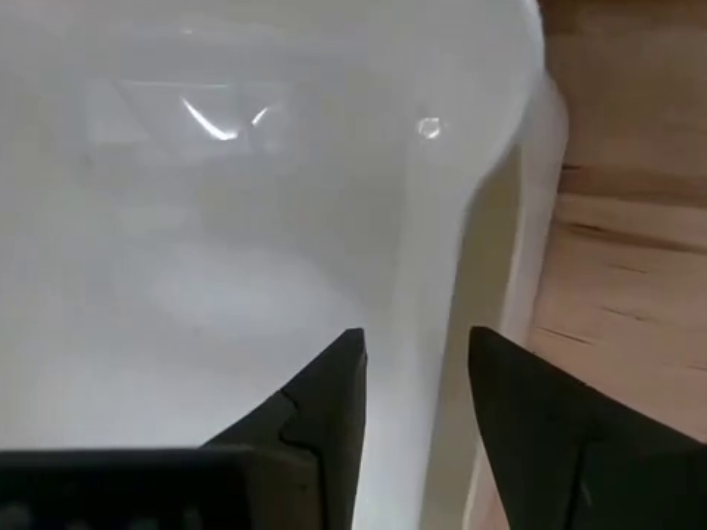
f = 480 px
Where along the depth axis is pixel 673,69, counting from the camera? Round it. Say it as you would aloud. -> Twelve centimetres
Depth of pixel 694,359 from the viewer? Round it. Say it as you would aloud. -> Thirteen centimetres
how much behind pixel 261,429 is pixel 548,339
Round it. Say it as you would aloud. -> Nine centimetres
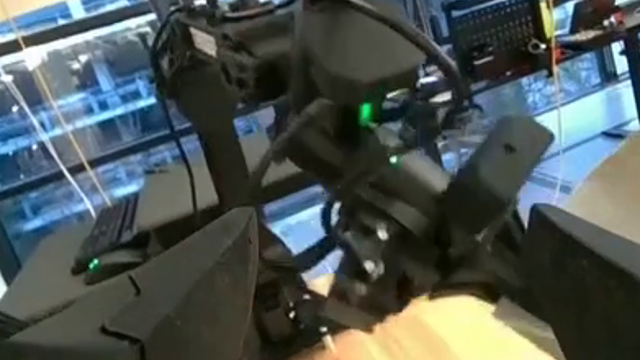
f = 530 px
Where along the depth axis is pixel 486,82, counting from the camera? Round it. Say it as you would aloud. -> Two hundred forty-nine centimetres
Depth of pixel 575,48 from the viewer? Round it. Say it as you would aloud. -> Two hundred sixty-five centimetres
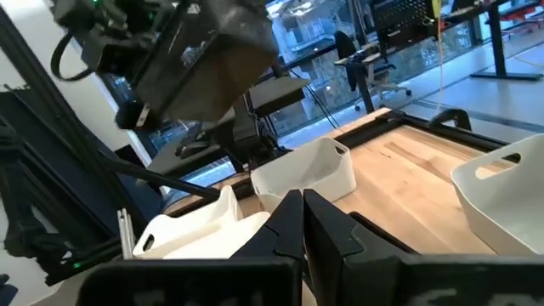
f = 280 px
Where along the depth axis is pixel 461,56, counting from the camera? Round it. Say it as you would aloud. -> Three hundred eighty centimetres
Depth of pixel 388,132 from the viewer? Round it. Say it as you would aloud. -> Seventy-two centimetres
